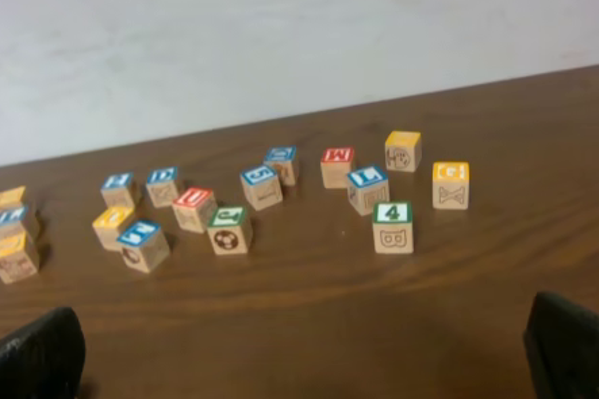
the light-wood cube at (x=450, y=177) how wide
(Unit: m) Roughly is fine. It's about 0.03 m across.
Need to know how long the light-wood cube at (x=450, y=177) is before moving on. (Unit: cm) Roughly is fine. About 4 cm, I think.
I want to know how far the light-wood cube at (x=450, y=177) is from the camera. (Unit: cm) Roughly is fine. Roughly 37 cm.
